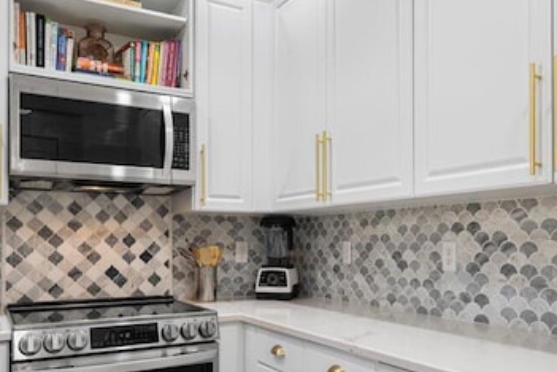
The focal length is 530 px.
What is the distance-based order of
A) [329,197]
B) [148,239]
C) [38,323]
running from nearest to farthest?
[38,323], [329,197], [148,239]

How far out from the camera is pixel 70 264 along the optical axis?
2570 mm

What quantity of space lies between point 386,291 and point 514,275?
2.22 ft

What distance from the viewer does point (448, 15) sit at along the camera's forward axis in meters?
1.74

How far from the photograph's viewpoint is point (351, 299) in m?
2.61

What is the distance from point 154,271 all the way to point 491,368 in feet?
6.31

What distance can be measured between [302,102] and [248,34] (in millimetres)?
510

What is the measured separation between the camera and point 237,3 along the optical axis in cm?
275

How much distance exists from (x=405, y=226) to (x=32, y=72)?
5.57 feet

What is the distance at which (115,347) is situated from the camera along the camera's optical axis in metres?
1.99

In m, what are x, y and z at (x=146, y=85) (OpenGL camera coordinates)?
(-0.61, 0.46, -2.54)

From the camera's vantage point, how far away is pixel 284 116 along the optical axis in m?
2.68

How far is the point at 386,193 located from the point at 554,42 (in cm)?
75

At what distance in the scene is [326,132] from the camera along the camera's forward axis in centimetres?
234

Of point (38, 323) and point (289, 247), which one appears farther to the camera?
point (289, 247)

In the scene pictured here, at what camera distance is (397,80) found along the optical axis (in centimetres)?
194

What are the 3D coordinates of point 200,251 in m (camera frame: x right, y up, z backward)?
(-0.41, -0.35, -2.77)

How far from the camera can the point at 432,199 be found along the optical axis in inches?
75.7

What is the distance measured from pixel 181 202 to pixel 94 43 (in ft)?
2.79

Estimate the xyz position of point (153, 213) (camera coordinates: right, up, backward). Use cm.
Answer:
(-66, -15, -281)

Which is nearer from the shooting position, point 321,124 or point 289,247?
point 321,124

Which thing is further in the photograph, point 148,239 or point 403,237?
point 148,239

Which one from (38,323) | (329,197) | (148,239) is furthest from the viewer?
(148,239)
